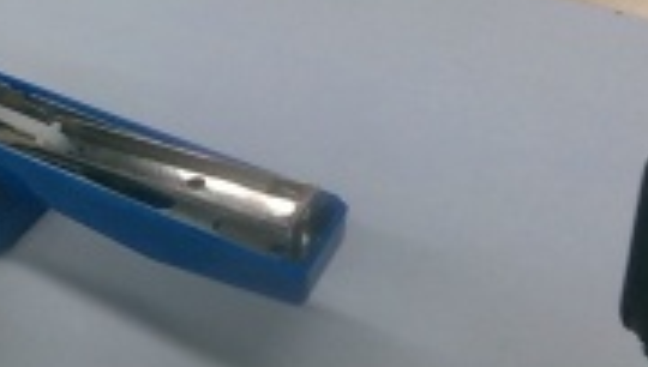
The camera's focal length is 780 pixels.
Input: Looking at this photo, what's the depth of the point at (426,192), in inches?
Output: I'd estimate 8.9 inches.
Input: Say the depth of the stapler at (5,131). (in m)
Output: It's about 0.184 meters away.
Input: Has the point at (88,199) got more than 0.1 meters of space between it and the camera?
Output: Yes
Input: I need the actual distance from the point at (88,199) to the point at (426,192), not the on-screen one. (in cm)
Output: My estimate is 9.7 centimeters.
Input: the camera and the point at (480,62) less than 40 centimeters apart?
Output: Yes
